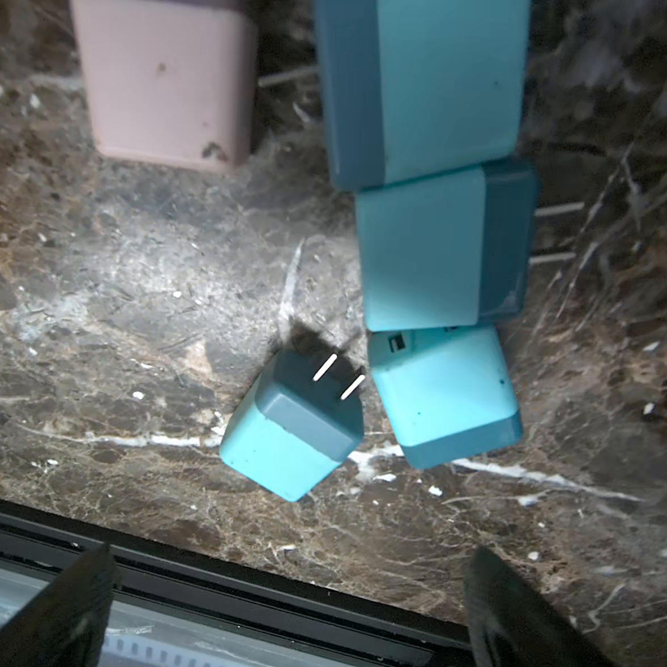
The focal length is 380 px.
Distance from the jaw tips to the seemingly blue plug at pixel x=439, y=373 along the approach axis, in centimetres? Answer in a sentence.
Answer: The fingertips would draw level with the seemingly blue plug at pixel x=439, y=373 after a forward move of 4.4 cm.
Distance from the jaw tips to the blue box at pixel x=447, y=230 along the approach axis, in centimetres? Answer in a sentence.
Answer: The fingertips would draw level with the blue box at pixel x=447, y=230 after a forward move of 4.1 cm.
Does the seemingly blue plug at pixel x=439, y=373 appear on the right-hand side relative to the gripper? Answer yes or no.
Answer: Yes.
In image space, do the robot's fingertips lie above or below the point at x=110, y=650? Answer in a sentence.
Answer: The robot's fingertips appear above the point at x=110, y=650 in the picture.
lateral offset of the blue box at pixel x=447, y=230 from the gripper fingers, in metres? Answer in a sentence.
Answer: Centering the tool tip on the blue box at pixel x=447, y=230 calls for a sideways translation of 0.042 m right.
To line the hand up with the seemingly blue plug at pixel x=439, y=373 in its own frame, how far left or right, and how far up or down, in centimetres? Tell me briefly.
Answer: It's 4.9 cm right and 2.5 cm up.
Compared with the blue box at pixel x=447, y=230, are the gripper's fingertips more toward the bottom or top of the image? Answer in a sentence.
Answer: The gripper's fingertips are closer to the bottom edge than the blue box at pixel x=447, y=230.
